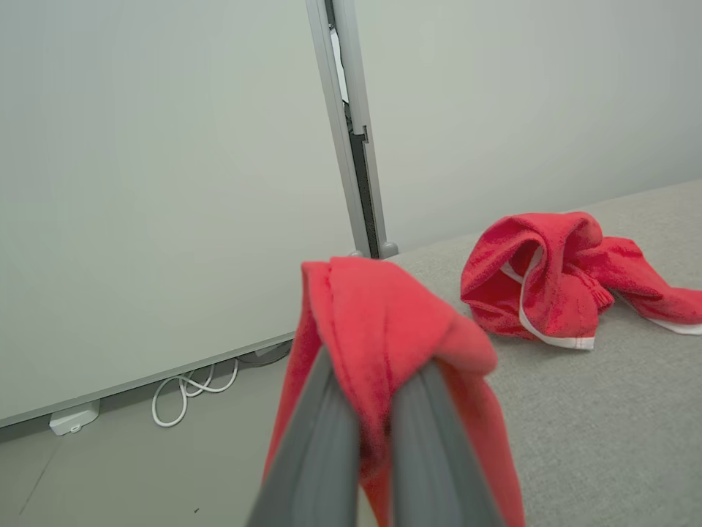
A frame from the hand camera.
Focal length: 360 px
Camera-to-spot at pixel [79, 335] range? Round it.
Close to 74 cm.
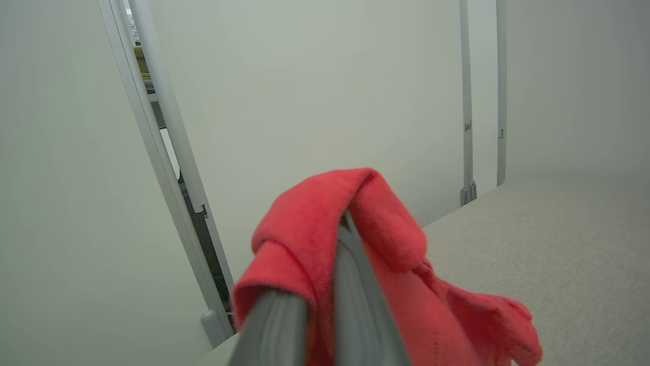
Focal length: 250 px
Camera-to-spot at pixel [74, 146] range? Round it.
Close to 42 cm.
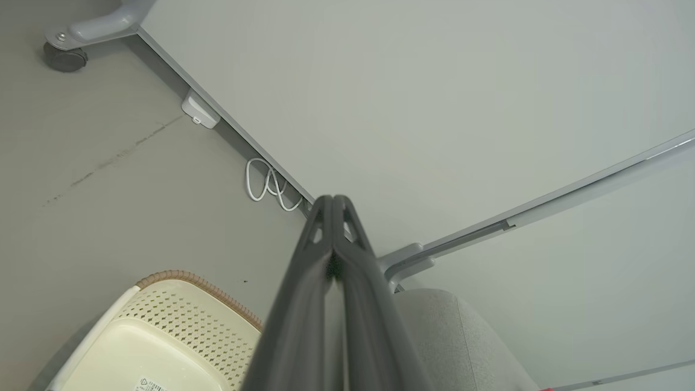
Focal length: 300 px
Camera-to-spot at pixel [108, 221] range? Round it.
Close to 48 cm.
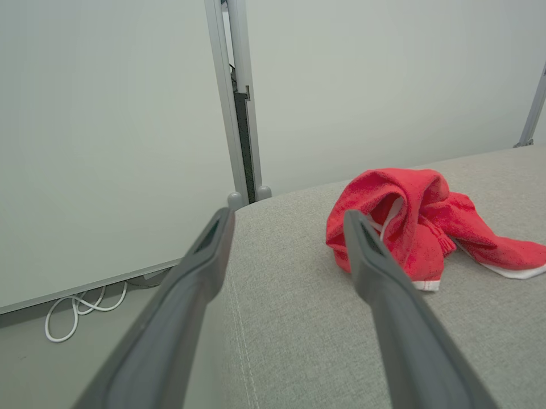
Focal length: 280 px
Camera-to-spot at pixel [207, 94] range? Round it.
Close to 61 cm.
